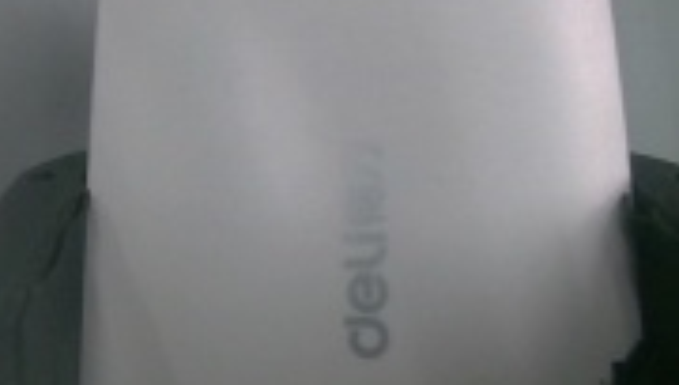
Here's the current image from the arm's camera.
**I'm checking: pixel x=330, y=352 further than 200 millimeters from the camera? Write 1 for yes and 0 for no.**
0

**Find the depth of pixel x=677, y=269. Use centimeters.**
Approx. 7.8 centimeters

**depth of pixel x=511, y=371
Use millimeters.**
Approx. 76 millimeters

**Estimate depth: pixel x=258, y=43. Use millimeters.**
Approx. 82 millimeters

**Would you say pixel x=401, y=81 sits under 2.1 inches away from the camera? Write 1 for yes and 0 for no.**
0

